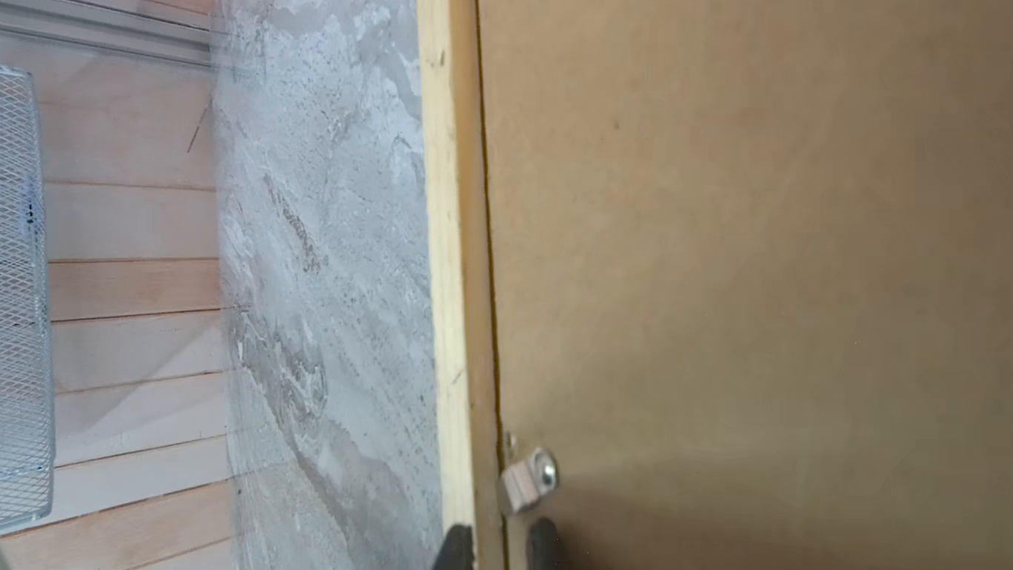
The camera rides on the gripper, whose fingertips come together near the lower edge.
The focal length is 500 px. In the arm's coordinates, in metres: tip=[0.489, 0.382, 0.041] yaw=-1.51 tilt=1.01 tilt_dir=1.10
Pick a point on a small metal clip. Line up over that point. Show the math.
Small metal clip: at (527, 480)
Going straight down, the gripper lands at: (539, 531)
Offset right in the picture ~ -0.004 m
Offset up in the picture ~ 0.008 m
Picture right, in the arm's axes = (cos(yaw), sin(yaw)) = (cos(-1.51), sin(-1.51)) = (0.061, -0.998)
Picture up, in the arm's axes = (-sin(yaw), cos(yaw)) = (0.998, 0.061)
Move = offset right * picture right + offset up * picture up = -0.004 * (0.061, -0.998) + 0.008 * (0.998, 0.061) = (0.008, 0.004) m
New position = tip + move = (0.489, 0.382) + (0.008, 0.004) = (0.497, 0.386) m
Distance to move = sqrt(0.008**2 + 0.004**2) = 0.009 m
Lined up before the move (within 0.02 m)? 0.009 < 0.02, so yes
